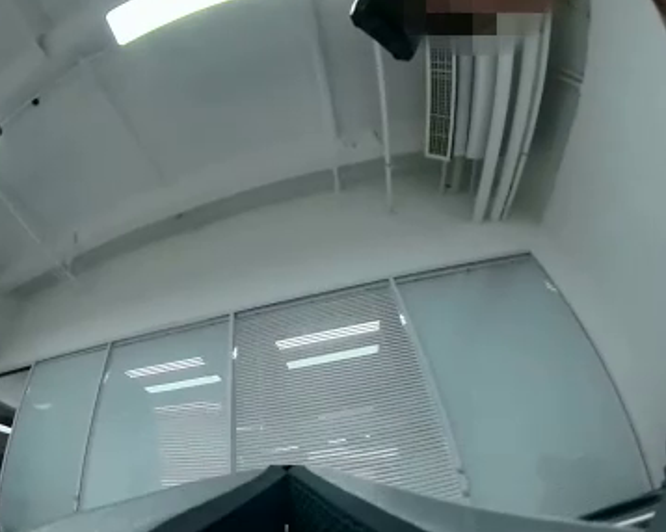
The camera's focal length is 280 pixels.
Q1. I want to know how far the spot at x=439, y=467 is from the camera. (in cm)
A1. 109.8

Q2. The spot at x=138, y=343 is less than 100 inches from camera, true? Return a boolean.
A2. true

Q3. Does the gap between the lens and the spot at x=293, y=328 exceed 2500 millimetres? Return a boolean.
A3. false

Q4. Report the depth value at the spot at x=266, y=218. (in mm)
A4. 2706

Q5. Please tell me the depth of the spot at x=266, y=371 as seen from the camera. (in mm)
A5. 1572

